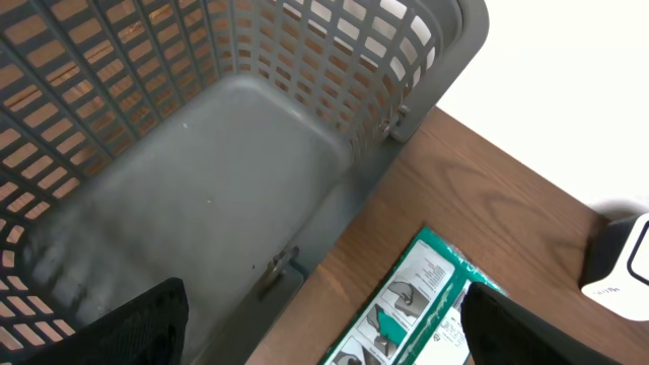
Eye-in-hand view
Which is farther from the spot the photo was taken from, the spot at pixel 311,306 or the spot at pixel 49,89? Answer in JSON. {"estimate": "spot at pixel 311,306"}
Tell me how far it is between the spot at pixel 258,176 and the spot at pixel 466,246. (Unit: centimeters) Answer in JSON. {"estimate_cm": 31.0}
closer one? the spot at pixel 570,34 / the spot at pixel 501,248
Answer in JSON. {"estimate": "spot at pixel 570,34"}
